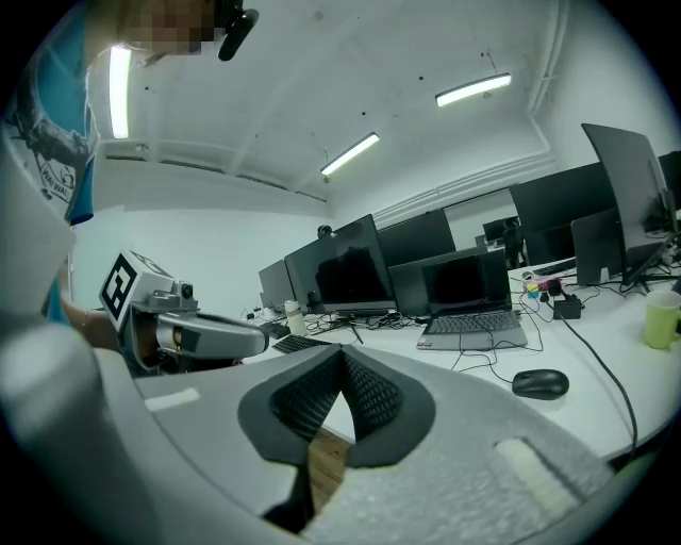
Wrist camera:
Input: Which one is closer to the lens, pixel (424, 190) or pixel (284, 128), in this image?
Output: pixel (284, 128)
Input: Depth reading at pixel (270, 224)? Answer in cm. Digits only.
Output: 307
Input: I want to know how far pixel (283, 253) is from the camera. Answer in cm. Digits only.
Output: 315
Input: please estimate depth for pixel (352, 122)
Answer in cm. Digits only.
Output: 221
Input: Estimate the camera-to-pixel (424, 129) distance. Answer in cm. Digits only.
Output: 227
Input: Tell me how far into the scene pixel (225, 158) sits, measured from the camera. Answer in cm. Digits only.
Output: 225
